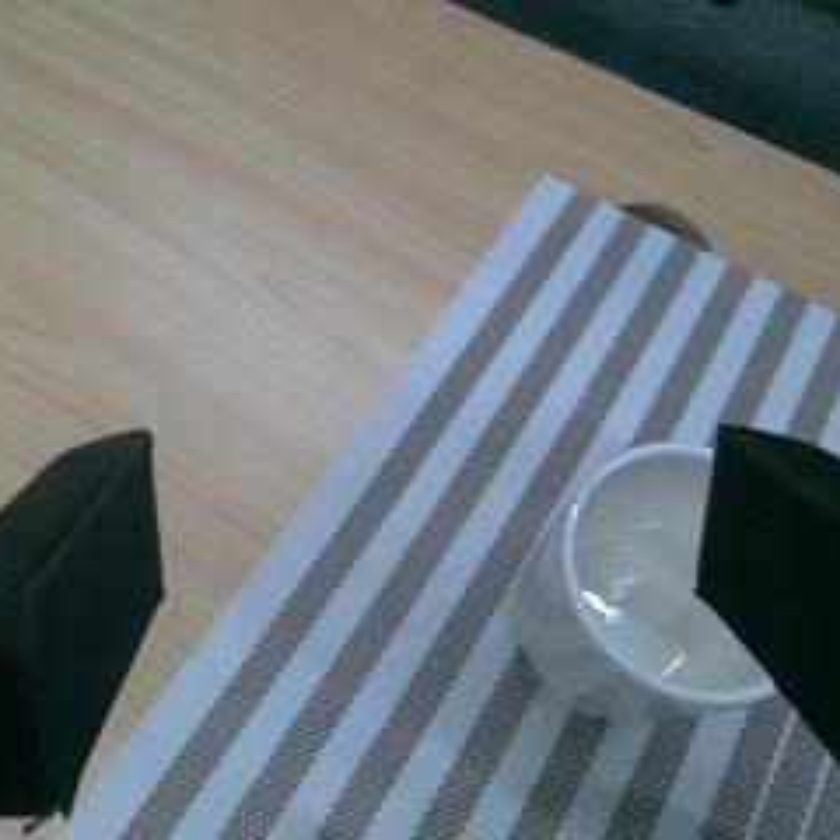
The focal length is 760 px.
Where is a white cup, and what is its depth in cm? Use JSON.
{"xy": [631, 614], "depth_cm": 22.3}
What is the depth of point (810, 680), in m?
0.078
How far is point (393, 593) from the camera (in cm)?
24.2
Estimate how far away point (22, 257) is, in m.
0.295
